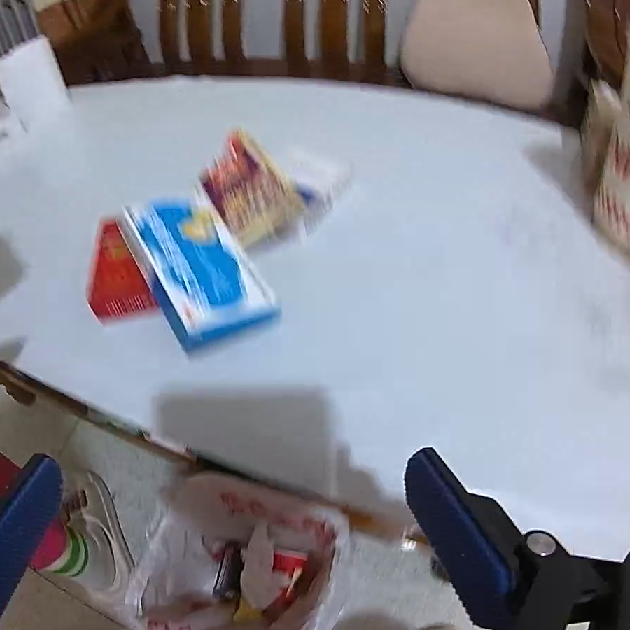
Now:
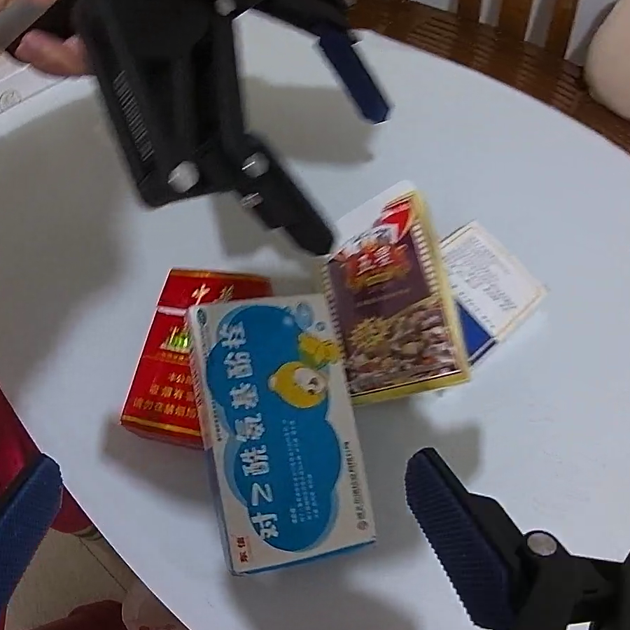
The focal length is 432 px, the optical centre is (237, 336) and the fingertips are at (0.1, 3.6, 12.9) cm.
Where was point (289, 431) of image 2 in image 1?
[200, 254]
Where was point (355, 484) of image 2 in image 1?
[253, 277]
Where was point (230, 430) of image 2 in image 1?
[163, 258]
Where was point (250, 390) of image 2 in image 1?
[169, 237]
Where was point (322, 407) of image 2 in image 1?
[216, 241]
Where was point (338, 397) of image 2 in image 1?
[225, 235]
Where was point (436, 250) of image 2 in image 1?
[265, 156]
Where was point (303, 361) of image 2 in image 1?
[197, 220]
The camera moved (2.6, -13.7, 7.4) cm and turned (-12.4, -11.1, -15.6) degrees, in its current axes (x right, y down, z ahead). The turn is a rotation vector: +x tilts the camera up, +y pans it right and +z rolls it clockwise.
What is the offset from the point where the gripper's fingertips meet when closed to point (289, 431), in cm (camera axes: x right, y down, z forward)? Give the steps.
Match in image 1: (200, 254)
Lens distortion: small
Without the rotation = (200, 254) rotated by (12.4, 11.1, 15.6) degrees = (322, 155)
Shift in y = 155 − 431 = -276 px
Pixels from centre = 155 − 336 = -181 px
Depth = (focal length × move down − pixels from centre × move ahead) ÷ shift = (432 × (-13.7) − (-181) × 7.4) ÷ (-276) = (-5918.4 − (-1339.4)) ÷ (-276) = -4579 ÷ (-276) = 16.6 cm
Right of the camera = (x − centre x) × depth ÷ focal length = (289 − 237) × 16.6 ÷ 432 = 2.0 cm
Down from the camera = (y − centre y) × depth ÷ focal length = (431 − 336) × 16.6 ÷ 432 = 3.7 cm
Offset = (right, down, depth) − fingertips = (2.0, 3.7, 16.6) − (0.1, 3.6, 12.9) = (1.9, 0.1, 3.7) cm
Is that point where the fingertips would close? no
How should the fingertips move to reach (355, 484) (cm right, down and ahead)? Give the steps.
Match in image 1: (253, 277)
Lens distortion: significant, but it mostly cancels in the depth
Without the rotation = (253, 277) rotated by (12.4, 11.1, 15.6) degrees = (371, 194)
Shift in y = 194 − 484 = -290 px
Pixels from centre = 194 − 336 = -142 px
Depth = (focal length × move down − pixels from centre × move ahead) ÷ shift = (432 × (-13.7) − (-142) × 7.4) ÷ (-290) = (-5918.4 − (-1050.8)) ÷ (-290) = -4867.6 ÷ (-290) = 16.8 cm
Right of the camera ≈ 4.9 cm
Down from the camera ≈ 6.2 cm
Offset = (right, down, depth) − fingertips = (4.9, 6.2, 16.8) − (0.1, 3.6, 12.9) = (4.8, 2.6, 3.9) cm
Is that point where the fingertips would close? no
